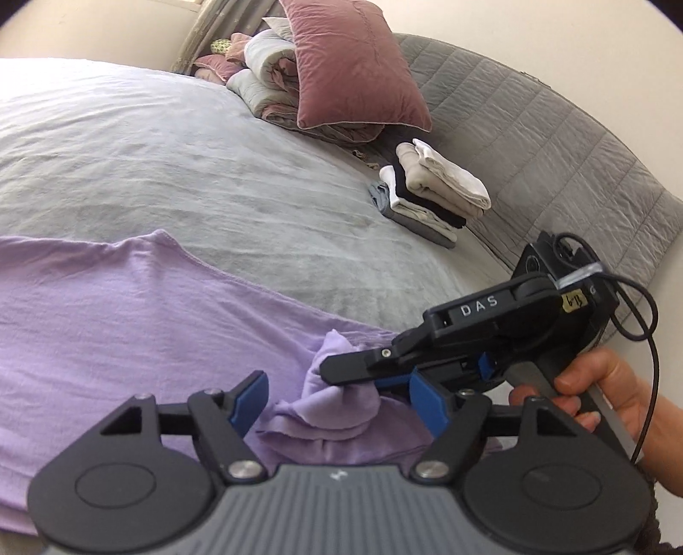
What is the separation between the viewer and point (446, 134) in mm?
946

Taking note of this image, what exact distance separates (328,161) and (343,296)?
0.549 m

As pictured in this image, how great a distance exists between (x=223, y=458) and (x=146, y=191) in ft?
0.943

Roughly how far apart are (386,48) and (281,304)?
3.087 ft

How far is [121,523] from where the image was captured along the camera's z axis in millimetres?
37

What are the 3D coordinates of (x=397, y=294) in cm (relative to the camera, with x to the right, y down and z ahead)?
(6.5, -0.6, 35.5)

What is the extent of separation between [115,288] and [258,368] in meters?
0.102

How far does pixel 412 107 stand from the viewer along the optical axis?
797mm

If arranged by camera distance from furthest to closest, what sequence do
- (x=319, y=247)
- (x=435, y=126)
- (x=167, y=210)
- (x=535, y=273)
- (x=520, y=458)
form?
(x=435, y=126) > (x=319, y=247) > (x=167, y=210) > (x=535, y=273) > (x=520, y=458)

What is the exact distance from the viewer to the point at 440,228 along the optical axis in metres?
0.640

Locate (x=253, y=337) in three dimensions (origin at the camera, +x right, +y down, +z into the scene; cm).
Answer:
(-5.4, 2.3, 19.5)

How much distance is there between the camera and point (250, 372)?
0.173 m

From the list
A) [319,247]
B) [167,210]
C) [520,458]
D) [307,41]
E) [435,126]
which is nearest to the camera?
[520,458]

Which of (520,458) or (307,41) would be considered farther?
(307,41)

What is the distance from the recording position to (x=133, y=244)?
0.184 m

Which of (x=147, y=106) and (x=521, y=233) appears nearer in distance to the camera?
(x=147, y=106)

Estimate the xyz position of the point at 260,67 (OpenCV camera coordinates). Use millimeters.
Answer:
(-247, -727, 778)

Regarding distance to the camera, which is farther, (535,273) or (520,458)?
(535,273)

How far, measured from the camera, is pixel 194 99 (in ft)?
2.296

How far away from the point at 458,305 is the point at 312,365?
95mm

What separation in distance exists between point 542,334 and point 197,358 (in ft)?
0.654

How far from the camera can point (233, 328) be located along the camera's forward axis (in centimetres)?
19.0

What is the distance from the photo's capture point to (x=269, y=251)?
0.291 m
